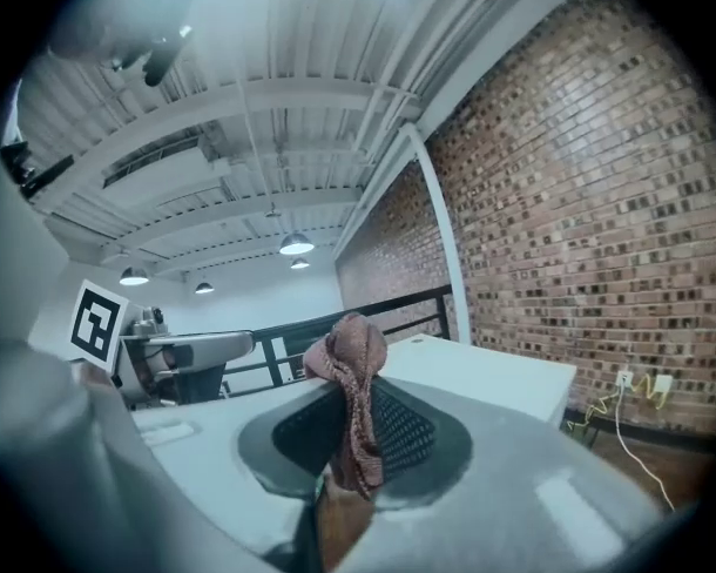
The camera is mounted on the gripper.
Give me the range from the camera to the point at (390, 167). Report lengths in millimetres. 1949 millimetres
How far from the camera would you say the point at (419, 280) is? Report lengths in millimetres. 1991 millimetres
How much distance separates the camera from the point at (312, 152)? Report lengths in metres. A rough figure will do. 1.70 metres
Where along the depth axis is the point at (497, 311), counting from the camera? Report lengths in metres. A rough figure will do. 1.11 metres
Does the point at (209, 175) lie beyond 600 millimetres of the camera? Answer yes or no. Yes
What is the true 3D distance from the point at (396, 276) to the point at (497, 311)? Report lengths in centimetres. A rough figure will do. 150 centimetres
